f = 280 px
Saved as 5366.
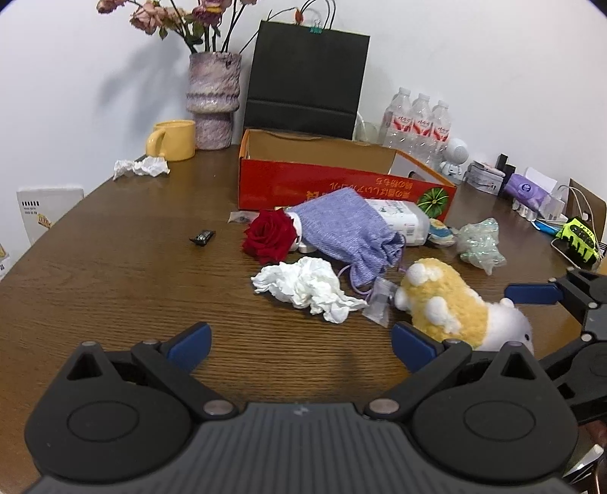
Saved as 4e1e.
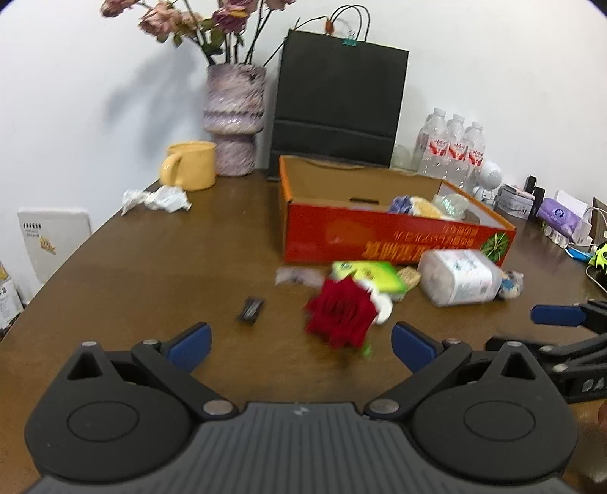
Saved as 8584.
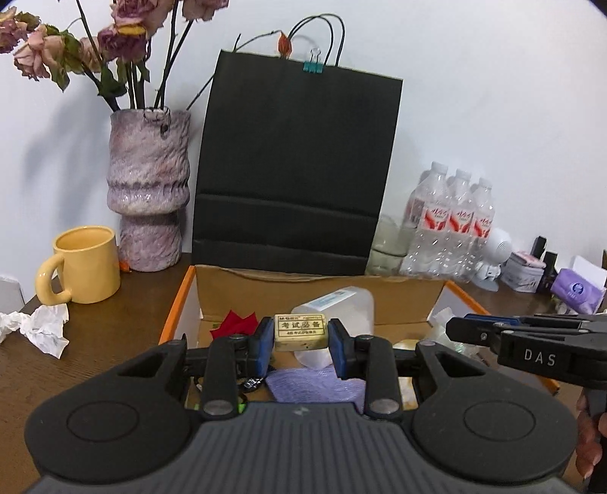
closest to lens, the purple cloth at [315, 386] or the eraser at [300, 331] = The eraser.
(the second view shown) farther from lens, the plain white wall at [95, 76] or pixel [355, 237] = The plain white wall at [95, 76].
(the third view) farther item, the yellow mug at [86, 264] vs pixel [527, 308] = Pixel [527, 308].
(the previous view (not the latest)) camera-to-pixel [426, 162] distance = 25 inches.
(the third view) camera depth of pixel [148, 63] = 14 inches.
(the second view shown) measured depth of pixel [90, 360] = 3 inches.
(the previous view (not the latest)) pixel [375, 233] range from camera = 12 inches.
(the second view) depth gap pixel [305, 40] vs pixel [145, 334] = 10 inches.
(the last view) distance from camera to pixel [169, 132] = 13 inches.
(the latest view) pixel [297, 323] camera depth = 6 inches.
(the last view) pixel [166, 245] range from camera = 16 inches.
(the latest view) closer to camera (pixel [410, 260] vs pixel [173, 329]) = Pixel [173, 329].
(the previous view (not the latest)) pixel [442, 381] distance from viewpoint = 3 inches.
